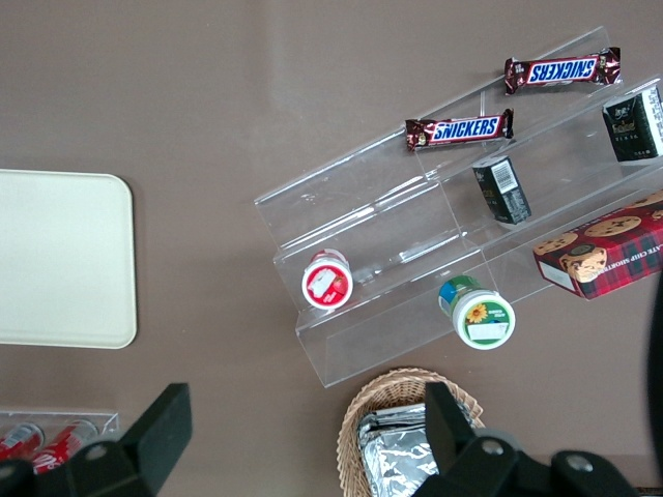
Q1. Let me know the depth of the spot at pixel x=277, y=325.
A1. The camera is 60.3 cm from the spot at pixel x=277, y=325.

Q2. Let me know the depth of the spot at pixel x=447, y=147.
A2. The camera is 54.4 cm from the spot at pixel x=447, y=147.

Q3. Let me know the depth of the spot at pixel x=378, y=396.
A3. The camera is 60.1 cm from the spot at pixel x=378, y=396.

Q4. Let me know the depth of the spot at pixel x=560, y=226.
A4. The camera is 56.0 cm from the spot at pixel x=560, y=226.

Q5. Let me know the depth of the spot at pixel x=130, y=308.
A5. The camera is 60.0 cm from the spot at pixel x=130, y=308.

